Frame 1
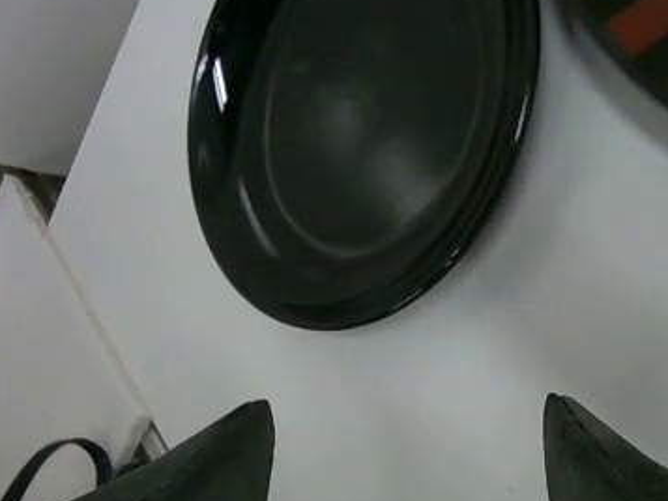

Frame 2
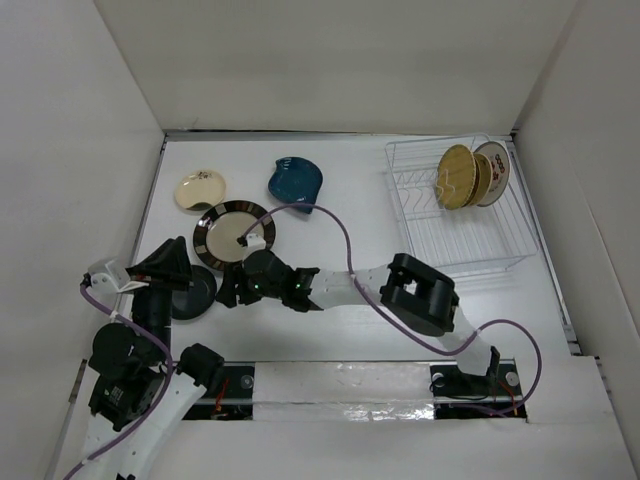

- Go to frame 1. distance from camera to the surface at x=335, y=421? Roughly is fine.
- Looks like 24 cm.
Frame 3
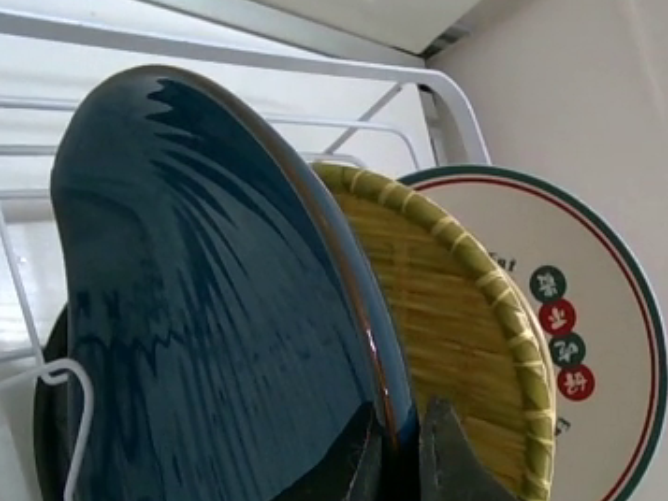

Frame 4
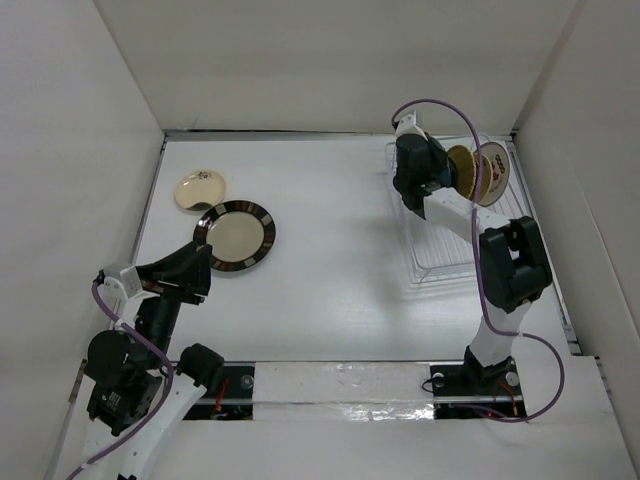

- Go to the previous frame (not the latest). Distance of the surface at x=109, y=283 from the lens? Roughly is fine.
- Approximately 21 cm.
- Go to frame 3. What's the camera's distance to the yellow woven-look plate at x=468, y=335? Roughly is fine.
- 23 cm or so.
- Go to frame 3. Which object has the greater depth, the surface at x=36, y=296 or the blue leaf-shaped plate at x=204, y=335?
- the surface at x=36, y=296
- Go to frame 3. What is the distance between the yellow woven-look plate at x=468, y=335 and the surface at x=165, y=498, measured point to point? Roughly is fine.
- The distance is about 10 cm.
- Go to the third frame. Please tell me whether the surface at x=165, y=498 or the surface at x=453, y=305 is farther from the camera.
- The surface at x=453, y=305 sits farther back.
